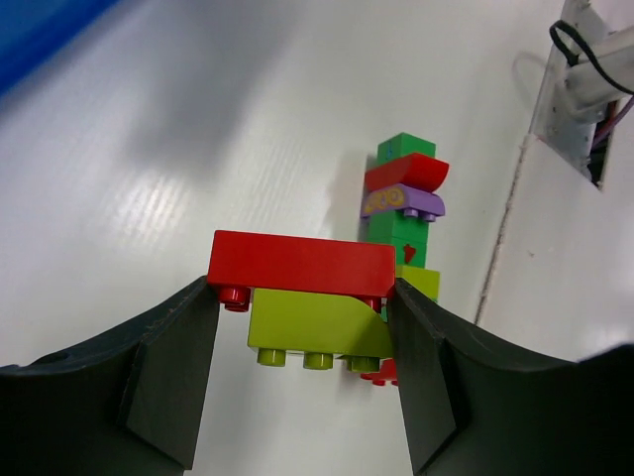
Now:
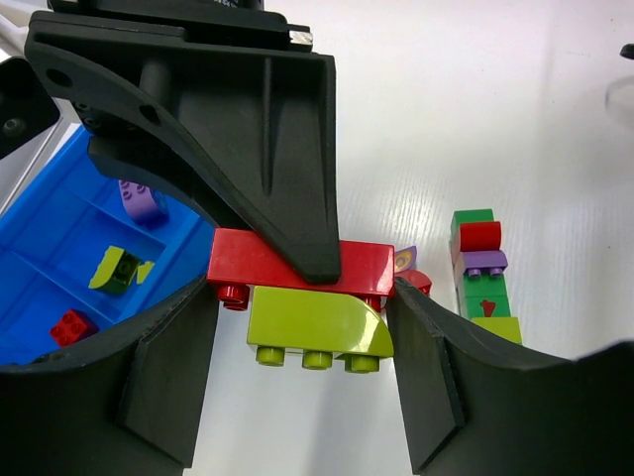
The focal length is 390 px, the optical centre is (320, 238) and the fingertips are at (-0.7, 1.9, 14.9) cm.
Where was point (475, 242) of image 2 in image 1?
[421, 179]
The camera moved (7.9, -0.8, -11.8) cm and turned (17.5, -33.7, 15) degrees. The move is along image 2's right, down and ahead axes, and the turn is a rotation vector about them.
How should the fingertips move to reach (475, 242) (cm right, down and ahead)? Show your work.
Same point in image 1: (421, 179)
Lens distortion: small
Without the rotation = (421, 179) rotated by (-17.5, 33.7, -15) degrees = (737, 228)
Disparity in x = 737 - 475 = 262 px
Pixels from centre = 737 - 320 = 417 px
Depth = (focal length * move right - pixels from centre * move ahead) / disparity = (390 * 7.9 - 417 * (-11.8)) / 262 = (3081 - (-4920.6)) / 262 = 8001.6 / 262 = 30.5 cm
Right of the camera = (x - centre x) * depth / focal length = (475 - 320) * 30.5 / 390 = 12.1 cm
Down from the camera = (y - centre y) * depth / focal length = (242 - 238) * 30.5 / 390 = 0.3 cm
From the fingertips = (right, down, depth) - fingertips = (12.1, 0.3, 30.5) - (-0.7, 1.9, 14.9) = (12.8, -1.6, 15.6) cm
If I closed now, would that point be between the fingertips? no
